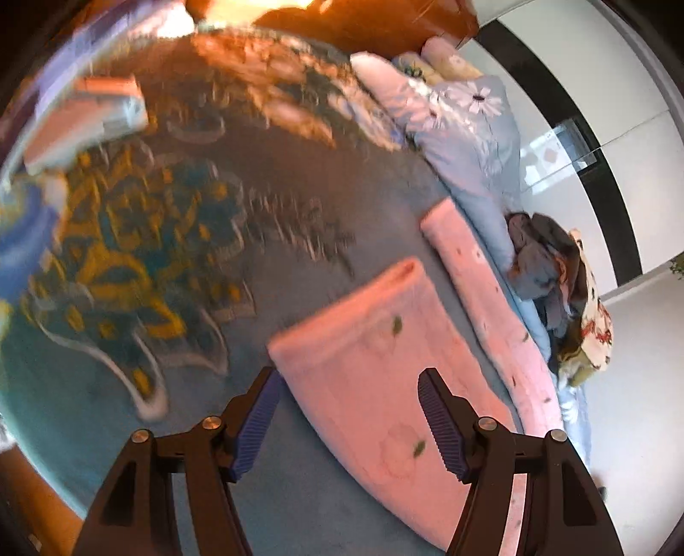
Operator: How far is the light blue daisy-print duvet near (475, 141) from me, looking through this camera?
1: 62.5 cm
2: 227.6 cm
3: 434.4 cm
4: 119.2 cm
Robot: 1
Operator: Tell me whether the pink fleece garment near (376, 377) is closer to the camera than the floral bedspread near (141, 257).
1: No
2: Yes
Robot: 1
Operator: Say how far the floral bedspread near (141, 257) is from the pink fleece garment near (376, 377).
1: 32.3 cm
2: 16.7 cm
Robot: 2
Operator: Find the depth of pixel (534, 322).
1: 25.5 cm
2: 108.7 cm
3: 52.6 cm
4: 12.3 cm
Robot: 3
Operator: What's the camera depth reading for pixel (131, 253)?
1: 17.6 cm
2: 6.0 cm
3: 10.3 cm
4: 3.5 cm
Robot: 3
